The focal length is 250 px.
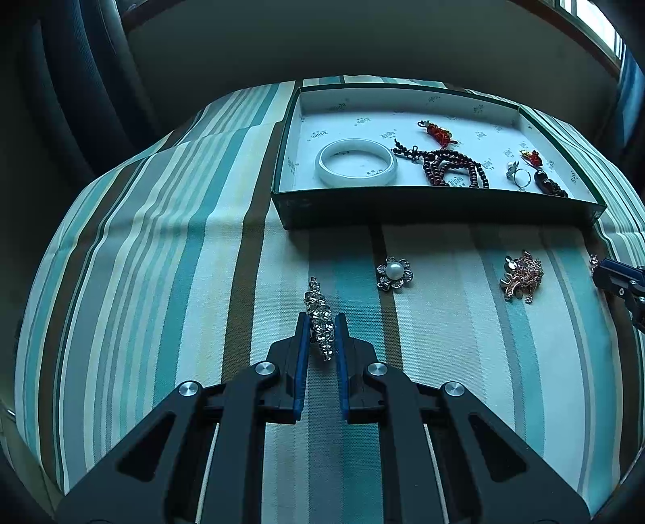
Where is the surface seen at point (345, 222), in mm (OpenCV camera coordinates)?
(15, -25, 160)

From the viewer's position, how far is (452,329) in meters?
0.12

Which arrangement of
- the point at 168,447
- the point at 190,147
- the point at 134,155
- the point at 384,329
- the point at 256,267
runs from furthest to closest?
the point at 134,155
the point at 190,147
the point at 256,267
the point at 384,329
the point at 168,447

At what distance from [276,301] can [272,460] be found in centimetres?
9.1

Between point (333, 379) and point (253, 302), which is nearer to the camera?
point (333, 379)

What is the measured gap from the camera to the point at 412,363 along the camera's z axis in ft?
0.38

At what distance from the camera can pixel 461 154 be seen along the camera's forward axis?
0.602ft

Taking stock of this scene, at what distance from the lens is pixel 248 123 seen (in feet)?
1.01

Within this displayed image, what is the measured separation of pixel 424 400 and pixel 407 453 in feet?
0.09

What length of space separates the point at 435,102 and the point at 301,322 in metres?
0.32

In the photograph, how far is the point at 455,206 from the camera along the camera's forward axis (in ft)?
0.47

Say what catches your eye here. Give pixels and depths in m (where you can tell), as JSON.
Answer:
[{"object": "pearl flower brooch", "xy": [395, 273], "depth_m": 0.137}, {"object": "shallow dark green box", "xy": [423, 207], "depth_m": 0.146}, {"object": "red knotted charm", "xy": [439, 133], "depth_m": 0.212}, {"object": "dark bead pendant", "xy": [546, 183]}, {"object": "white bangle", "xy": [356, 167]}, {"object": "striped cloth", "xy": [169, 258], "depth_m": 0.167}]

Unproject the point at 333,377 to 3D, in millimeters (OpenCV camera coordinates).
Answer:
(5, 59, 115)

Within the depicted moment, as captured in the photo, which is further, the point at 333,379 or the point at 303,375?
the point at 333,379

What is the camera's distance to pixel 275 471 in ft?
0.29

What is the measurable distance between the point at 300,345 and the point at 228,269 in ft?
0.29

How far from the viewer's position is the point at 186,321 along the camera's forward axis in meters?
0.14

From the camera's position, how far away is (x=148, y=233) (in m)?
0.18
